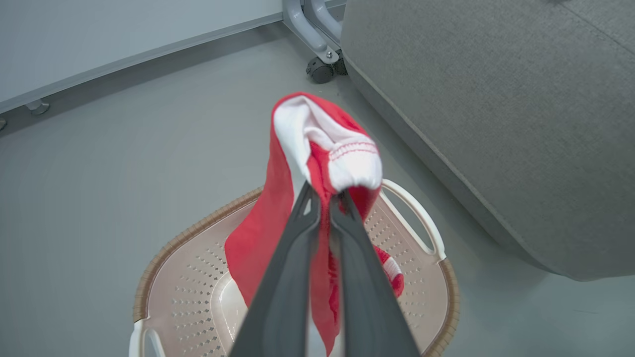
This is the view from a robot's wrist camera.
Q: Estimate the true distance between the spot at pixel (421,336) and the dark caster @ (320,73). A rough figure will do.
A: 514 mm.
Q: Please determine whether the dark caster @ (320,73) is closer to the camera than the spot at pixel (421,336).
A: No.
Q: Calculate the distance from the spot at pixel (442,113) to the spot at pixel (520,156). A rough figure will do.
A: 106 mm.
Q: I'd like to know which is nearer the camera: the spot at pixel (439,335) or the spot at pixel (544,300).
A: The spot at pixel (439,335).
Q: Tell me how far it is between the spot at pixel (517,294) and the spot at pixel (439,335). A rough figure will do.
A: 276 mm.
